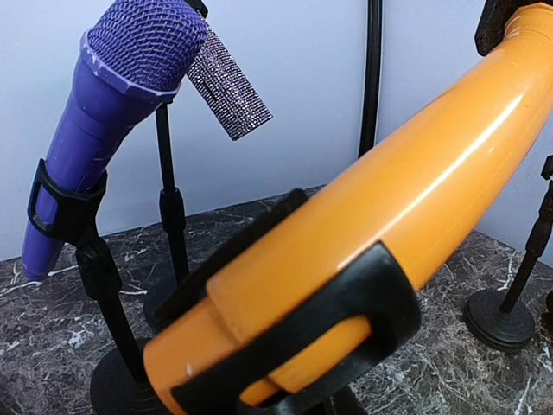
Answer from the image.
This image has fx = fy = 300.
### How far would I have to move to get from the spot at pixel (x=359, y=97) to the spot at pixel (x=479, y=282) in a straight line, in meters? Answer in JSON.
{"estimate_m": 0.577}

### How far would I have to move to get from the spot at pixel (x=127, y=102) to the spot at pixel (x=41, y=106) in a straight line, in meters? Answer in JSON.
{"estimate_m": 0.450}

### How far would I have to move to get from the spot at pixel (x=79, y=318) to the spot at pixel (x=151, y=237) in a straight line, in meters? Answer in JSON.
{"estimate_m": 0.211}

